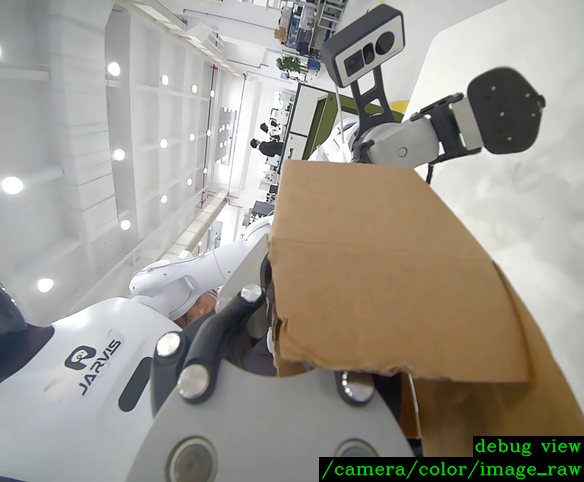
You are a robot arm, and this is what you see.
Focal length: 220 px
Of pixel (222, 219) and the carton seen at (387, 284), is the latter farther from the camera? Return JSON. {"answer": false}
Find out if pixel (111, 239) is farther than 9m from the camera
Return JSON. {"answer": false}
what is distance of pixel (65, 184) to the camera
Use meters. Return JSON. {"answer_m": 3.56}
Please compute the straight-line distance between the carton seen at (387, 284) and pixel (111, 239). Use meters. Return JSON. {"answer_m": 5.82}
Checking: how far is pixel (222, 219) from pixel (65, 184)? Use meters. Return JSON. {"answer_m": 3.81}
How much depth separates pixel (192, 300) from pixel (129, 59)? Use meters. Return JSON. {"answer_m": 3.33}
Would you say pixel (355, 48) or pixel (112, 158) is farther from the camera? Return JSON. {"answer": "pixel (112, 158)"}
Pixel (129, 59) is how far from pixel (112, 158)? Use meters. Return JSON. {"answer_m": 1.92}
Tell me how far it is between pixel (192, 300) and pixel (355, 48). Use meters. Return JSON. {"answer_m": 0.56}
